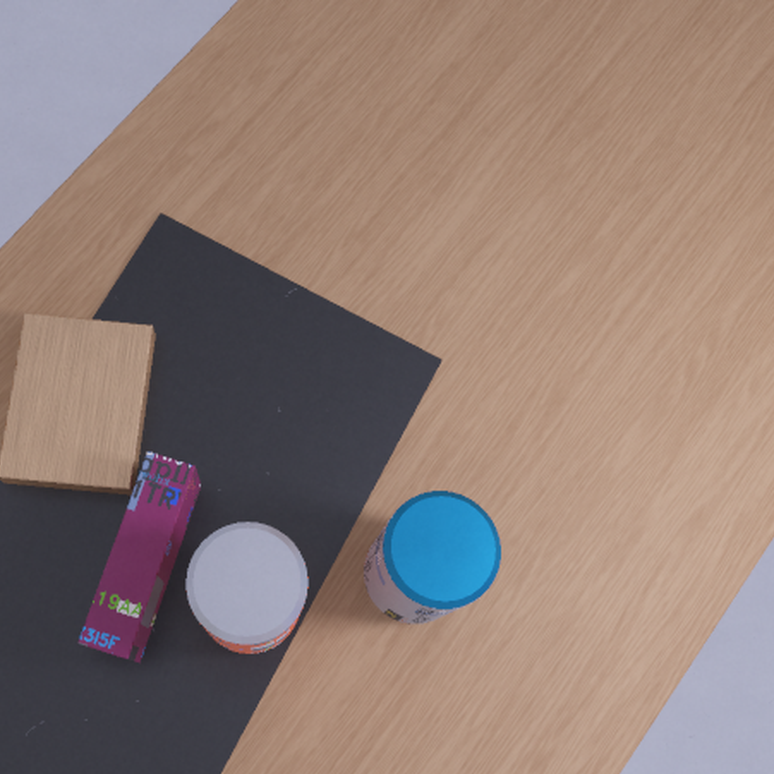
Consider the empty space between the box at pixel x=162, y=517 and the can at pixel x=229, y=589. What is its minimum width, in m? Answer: 0.022
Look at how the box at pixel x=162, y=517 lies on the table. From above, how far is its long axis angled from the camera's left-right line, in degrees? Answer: 74
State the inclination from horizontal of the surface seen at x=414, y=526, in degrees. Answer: 0
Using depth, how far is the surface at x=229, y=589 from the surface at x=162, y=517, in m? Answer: 0.088
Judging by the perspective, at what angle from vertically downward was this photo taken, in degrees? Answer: 18
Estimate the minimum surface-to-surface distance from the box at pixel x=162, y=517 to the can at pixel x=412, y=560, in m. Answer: 0.119
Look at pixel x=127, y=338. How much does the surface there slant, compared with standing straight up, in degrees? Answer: 90
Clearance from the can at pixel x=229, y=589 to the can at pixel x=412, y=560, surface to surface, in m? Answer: 0.043
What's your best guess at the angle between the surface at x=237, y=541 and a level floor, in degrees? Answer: 0
